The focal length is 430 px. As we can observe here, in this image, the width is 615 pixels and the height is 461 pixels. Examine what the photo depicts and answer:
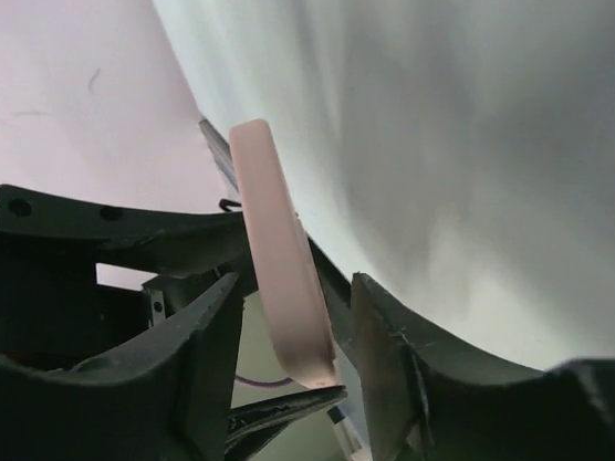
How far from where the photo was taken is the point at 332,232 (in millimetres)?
300

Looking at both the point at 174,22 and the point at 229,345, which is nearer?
the point at 229,345

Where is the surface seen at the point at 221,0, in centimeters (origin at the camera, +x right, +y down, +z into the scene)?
(-5.5, -14.8, 27.5)

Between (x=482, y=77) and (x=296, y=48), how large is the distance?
117 millimetres

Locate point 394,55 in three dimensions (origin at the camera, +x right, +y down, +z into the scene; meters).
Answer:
(0.027, -0.055, 0.136)

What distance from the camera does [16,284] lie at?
161 millimetres

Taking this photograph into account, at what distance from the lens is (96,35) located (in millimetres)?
568

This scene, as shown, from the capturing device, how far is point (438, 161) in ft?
0.467

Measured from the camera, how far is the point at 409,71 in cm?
13.3

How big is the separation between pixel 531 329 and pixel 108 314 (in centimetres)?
17.9

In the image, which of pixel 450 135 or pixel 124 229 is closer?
pixel 450 135

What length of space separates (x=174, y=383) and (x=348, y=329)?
0.991ft

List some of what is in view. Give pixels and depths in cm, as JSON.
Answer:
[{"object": "case", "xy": [279, 249], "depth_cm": 13.1}]

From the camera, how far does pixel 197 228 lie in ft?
0.633

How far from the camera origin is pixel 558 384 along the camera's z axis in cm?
3.4

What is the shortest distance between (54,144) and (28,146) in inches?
1.32

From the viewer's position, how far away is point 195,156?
28.40 inches

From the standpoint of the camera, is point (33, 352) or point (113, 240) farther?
point (113, 240)
